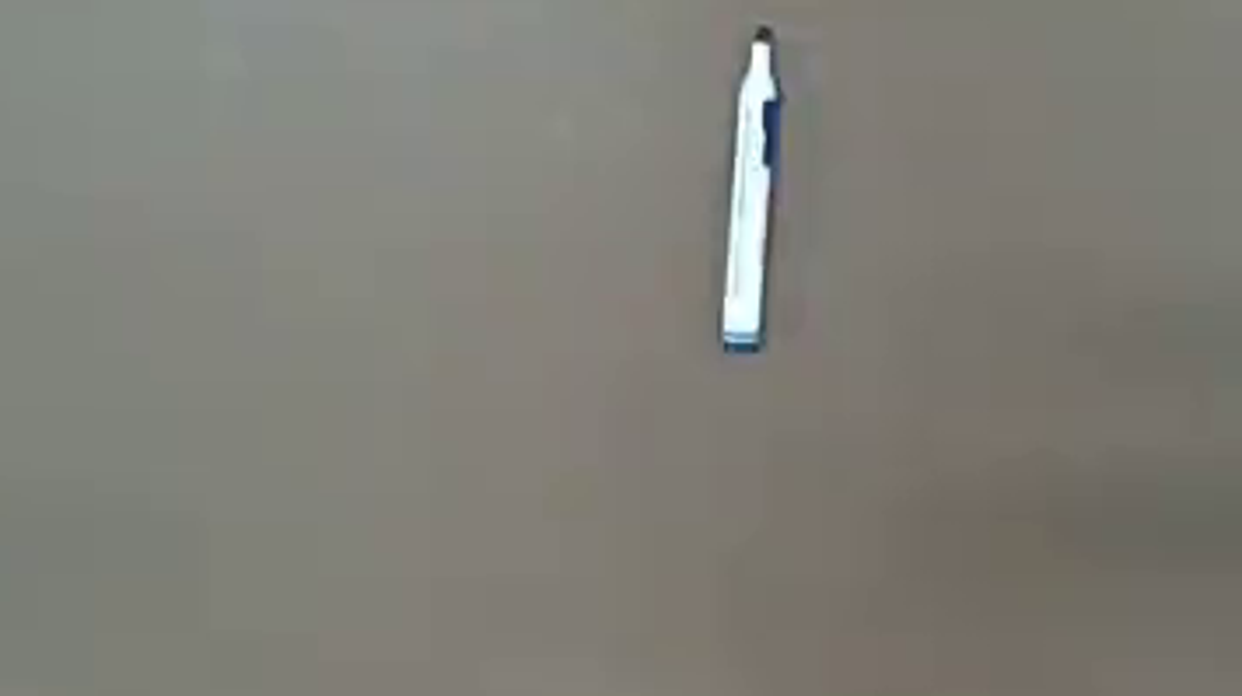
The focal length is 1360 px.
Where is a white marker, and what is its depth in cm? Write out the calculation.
Location: (760, 99)
Edges: (741, 347), (765, 30)
Size in pixels = √((765 - 741)² + (347 - 30)²) = 318 px
Physical size ≈ 13.4 cm
Depth = focal length × physical size / size in pixels = 1360 × 13.4 / 318 = 57.3 cm
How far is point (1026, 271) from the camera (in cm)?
58.3
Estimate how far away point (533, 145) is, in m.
0.584
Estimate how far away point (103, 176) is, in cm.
59.2
